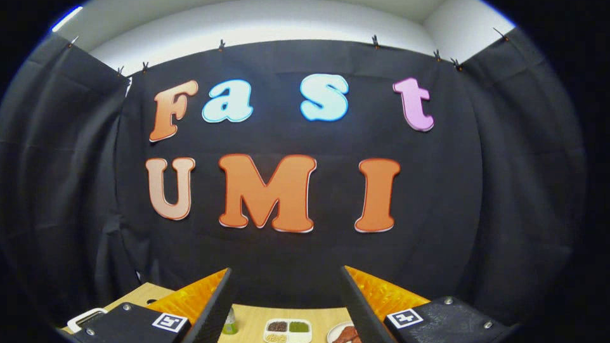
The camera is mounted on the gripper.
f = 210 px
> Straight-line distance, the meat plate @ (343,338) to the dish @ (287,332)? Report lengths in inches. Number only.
7.2
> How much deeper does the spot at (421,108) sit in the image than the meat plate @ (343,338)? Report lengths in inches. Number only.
11.7
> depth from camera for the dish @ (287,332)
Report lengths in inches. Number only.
18.6
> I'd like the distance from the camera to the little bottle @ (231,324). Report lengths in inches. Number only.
17.2
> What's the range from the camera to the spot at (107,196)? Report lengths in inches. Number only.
28.5
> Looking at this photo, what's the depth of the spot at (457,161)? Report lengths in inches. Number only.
27.4
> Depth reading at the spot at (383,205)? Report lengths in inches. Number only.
27.5
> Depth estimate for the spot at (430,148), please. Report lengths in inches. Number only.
27.9
